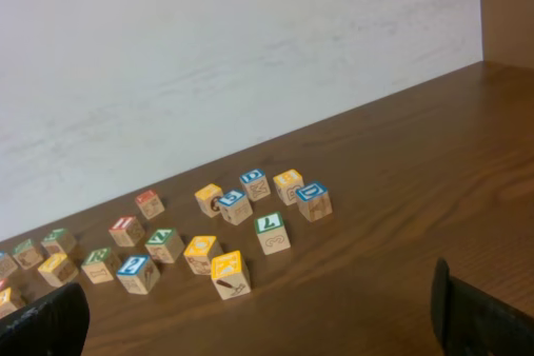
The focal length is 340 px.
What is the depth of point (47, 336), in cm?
7.4
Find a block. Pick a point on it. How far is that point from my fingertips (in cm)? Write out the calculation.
Where the fingertips would meet: at (252, 313), depth ≈ 9.5 cm
Block: at (230, 277), depth ≈ 32.1 cm
Forward = object depth − fingertip depth = 32.1 − 9.5 = 22.6 cm
Right of the fingertips ≈ -2.2 cm
Down from the fingertips ≈ 4.9 cm
Total distance = √(forward² + right² + down²) = √(22.6² + (-2.2)² + 4.9²) = 23.2 cm
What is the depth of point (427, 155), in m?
0.438
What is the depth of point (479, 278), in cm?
27.1
